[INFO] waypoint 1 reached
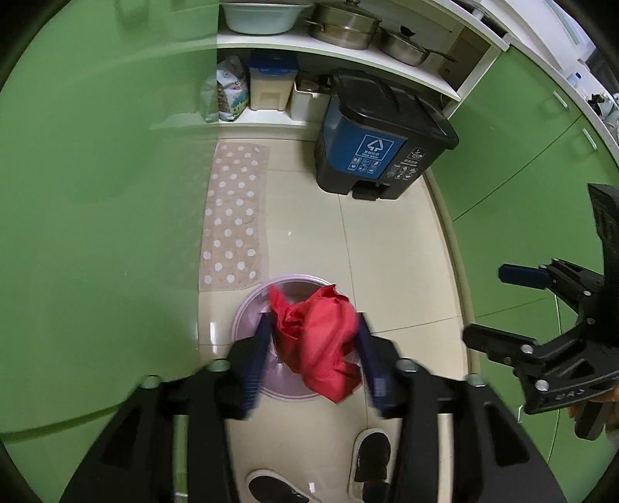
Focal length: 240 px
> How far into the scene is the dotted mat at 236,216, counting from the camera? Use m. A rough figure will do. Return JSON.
{"result_m": 0.73}
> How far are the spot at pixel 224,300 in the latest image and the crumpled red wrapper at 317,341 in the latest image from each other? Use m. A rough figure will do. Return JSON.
{"result_m": 0.60}
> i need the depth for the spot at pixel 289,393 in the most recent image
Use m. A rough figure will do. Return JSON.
{"result_m": 0.36}
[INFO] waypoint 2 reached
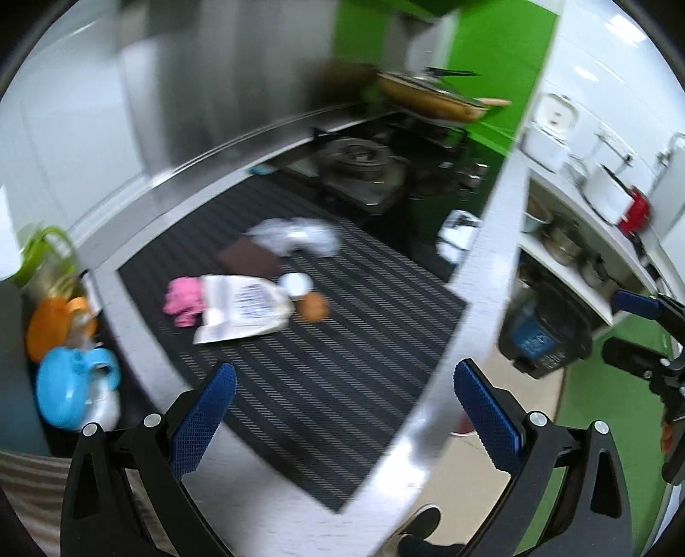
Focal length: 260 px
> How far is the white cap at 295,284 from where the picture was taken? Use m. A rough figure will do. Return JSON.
{"result_m": 0.30}
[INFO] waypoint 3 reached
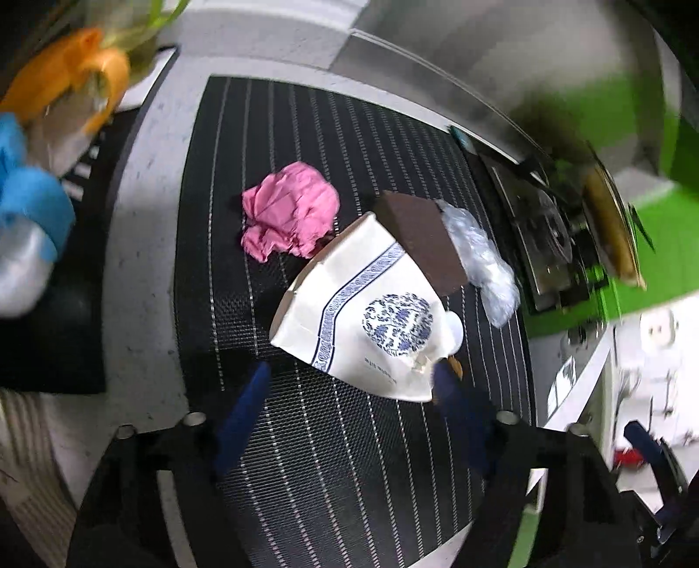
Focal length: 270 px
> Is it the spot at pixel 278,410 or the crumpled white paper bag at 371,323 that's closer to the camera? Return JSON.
{"result": "spot at pixel 278,410"}
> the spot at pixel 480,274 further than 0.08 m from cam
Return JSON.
{"result": true}
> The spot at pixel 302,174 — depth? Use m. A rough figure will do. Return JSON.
{"result_m": 0.13}
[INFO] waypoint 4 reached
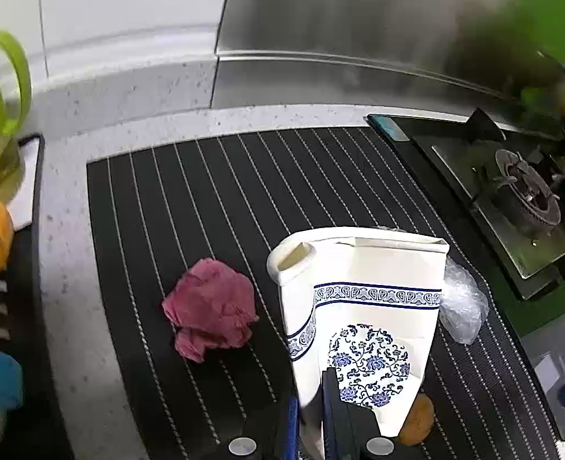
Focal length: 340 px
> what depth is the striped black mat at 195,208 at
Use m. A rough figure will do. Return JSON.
{"result_m": 0.25}
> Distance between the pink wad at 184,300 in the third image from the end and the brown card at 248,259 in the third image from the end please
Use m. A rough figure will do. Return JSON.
{"result_m": 0.09}
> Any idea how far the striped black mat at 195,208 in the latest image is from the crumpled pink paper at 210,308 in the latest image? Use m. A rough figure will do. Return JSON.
{"result_m": 0.10}
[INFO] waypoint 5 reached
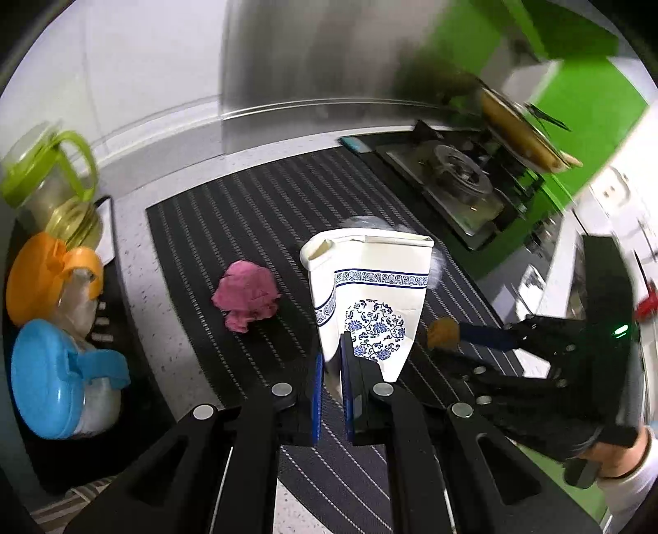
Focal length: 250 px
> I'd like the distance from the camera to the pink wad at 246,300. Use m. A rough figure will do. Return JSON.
{"result_m": 0.18}
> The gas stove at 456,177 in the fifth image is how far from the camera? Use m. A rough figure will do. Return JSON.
{"result_m": 0.33}
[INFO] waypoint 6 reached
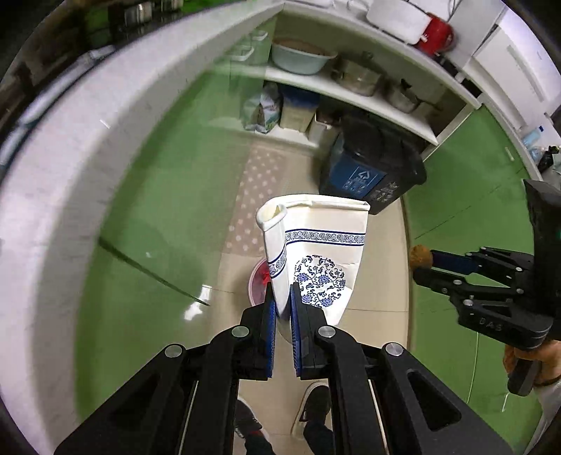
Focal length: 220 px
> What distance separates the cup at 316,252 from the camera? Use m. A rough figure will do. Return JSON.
{"result_m": 0.14}
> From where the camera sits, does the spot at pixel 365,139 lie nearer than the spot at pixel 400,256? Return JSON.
{"result": true}
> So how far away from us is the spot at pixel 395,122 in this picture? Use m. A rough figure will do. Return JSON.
{"result_m": 0.80}
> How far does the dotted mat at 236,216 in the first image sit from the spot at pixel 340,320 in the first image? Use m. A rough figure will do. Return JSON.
{"result_m": 0.70}
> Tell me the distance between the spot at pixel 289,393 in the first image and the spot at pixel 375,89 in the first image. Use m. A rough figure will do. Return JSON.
{"result_m": 0.80}
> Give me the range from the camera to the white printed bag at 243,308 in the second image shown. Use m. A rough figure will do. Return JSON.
{"result_m": 0.27}
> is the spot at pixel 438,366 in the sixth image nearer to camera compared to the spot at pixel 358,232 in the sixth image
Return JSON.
{"result": false}
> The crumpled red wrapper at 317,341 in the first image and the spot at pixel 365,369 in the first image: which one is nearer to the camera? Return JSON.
{"result": "spot at pixel 365,369 in the first image"}
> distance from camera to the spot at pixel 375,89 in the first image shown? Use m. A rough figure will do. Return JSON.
{"result_m": 0.56}
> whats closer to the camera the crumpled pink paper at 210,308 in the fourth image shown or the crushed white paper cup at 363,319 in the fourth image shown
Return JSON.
{"result": "crushed white paper cup"}
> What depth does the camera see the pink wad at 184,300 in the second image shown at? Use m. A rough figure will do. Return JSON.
{"result_m": 0.25}
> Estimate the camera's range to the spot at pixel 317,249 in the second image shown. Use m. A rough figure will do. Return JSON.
{"result_m": 0.33}
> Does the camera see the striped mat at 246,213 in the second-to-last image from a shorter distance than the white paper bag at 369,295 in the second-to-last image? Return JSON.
{"result": false}
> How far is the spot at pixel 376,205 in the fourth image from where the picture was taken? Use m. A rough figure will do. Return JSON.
{"result_m": 0.30}
